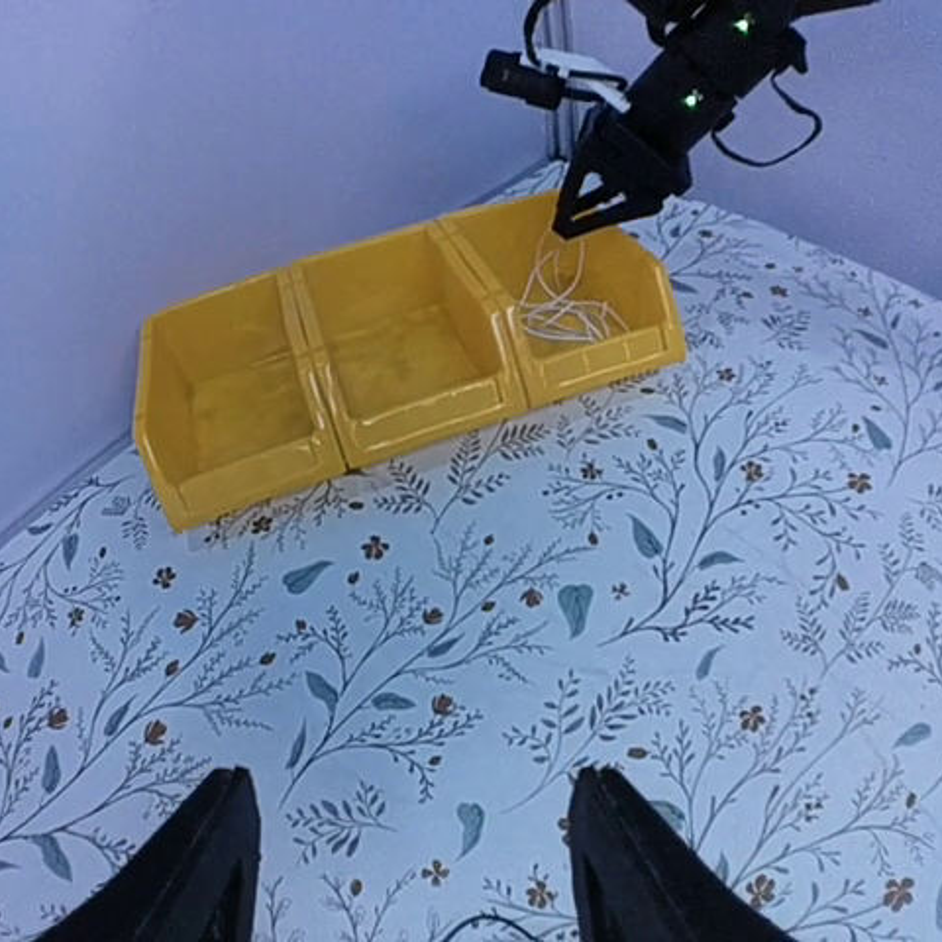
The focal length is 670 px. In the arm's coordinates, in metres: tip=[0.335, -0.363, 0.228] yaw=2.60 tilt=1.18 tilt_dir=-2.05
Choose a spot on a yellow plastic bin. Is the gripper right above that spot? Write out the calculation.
Yellow plastic bin: at (232, 422)
Spot straight below the gripper: (489, 900)
Offset right in the image ~ -0.174 m
Offset up in the image ~ 0.327 m
Image right, in the arm's axes = (cos(yaw), sin(yaw)) = (cos(2.60), sin(2.60)) = (-0.857, 0.516)
Image up, in the arm's axes = (-sin(yaw), cos(yaw)) = (-0.516, -0.857)
Move = offset right * image right + offset up * image up = -0.174 * (-0.857, 0.516) + 0.327 * (-0.516, -0.857) = (-0.020, -0.370) m
New position = tip + move = (0.335, -0.363) + (-0.020, -0.370) = (0.315, -0.733) m
Distance to move = sqrt((-0.020)**2 + (-0.370)**2) = 0.371 m
Lined up (within 0.02 m)? 0.371 >= 0.02, so no
